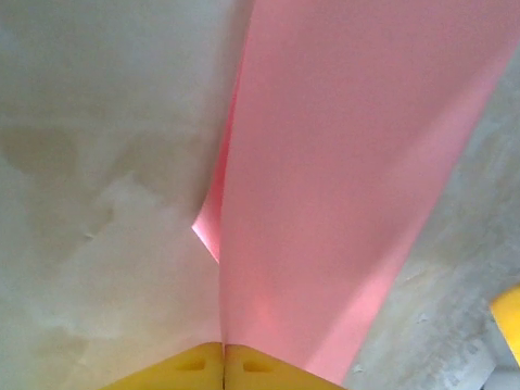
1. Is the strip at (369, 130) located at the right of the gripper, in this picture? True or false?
True.
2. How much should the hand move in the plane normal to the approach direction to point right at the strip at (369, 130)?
Right by 0.03 metres / up by 0.04 metres.
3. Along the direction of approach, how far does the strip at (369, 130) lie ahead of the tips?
0.03 metres.
